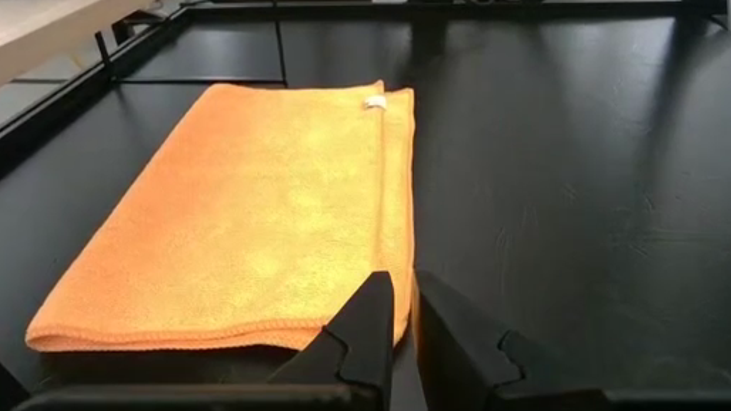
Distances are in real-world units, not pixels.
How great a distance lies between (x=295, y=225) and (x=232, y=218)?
0.04m

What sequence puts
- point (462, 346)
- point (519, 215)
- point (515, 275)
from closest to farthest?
point (462, 346) → point (515, 275) → point (519, 215)

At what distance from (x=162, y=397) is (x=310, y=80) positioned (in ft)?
1.58

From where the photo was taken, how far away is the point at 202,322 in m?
0.23

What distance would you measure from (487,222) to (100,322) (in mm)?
229

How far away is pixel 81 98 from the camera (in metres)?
0.48

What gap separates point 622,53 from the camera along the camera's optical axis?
515 mm

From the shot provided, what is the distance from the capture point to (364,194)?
312 mm

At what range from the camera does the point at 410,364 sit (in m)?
0.21

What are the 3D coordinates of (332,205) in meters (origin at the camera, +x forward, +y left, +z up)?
(0.305, 0.022, 0.000)

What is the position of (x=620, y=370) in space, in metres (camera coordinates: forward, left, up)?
(0.210, -0.117, -0.076)

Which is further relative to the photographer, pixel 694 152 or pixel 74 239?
pixel 694 152

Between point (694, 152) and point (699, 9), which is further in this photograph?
point (699, 9)

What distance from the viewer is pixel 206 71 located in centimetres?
52.7

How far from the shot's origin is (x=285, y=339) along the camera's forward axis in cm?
22.1

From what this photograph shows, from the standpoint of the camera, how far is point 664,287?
0.812ft

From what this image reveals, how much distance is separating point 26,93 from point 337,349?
54.4cm

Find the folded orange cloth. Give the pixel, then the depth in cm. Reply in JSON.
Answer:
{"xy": [258, 211], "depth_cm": 30.6}
